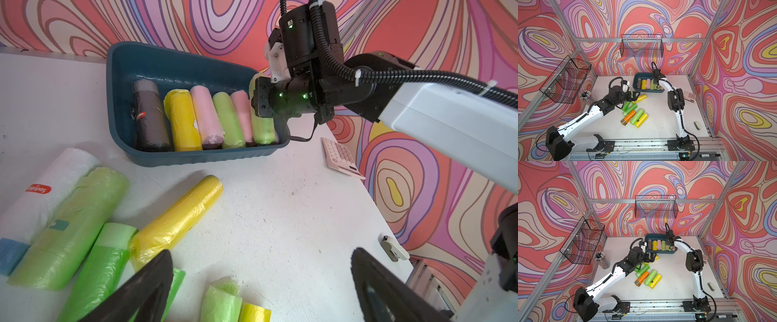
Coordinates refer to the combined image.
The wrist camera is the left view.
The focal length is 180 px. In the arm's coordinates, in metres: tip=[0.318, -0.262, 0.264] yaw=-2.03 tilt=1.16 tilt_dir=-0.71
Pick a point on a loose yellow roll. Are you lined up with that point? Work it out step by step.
Loose yellow roll: at (179, 221)
Going straight down, the gripper lands at: (181, 284)
Offset right in the picture ≈ -0.028 m
Offset up in the picture ≈ 0.072 m
Picture right, in the arm's axes = (cos(yaw), sin(yaw)) = (cos(-2.03), sin(-2.03)) = (-0.443, -0.896)
Picture up, in the arm's axes = (-sin(yaw), cos(yaw)) = (0.896, -0.443)
Move = offset right * picture right + offset up * picture up = -0.028 * (-0.443, -0.896) + 0.072 * (0.896, -0.443) = (0.077, -0.007) m
Goal = tip + move = (0.318, -0.262) + (0.077, -0.007) = (0.395, -0.269) m
Distance to move = sqrt(0.077^2 + (-0.007)^2) = 0.077 m
Lined up (within 0.02 m)? 0.077 >= 0.02, so no
